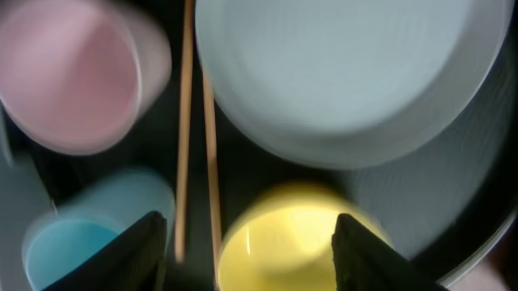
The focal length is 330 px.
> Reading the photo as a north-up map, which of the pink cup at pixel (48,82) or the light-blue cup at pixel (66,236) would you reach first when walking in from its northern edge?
The pink cup.
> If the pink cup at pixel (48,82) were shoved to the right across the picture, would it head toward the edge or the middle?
The middle.
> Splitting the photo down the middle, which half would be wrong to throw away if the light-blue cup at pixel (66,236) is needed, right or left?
Left.
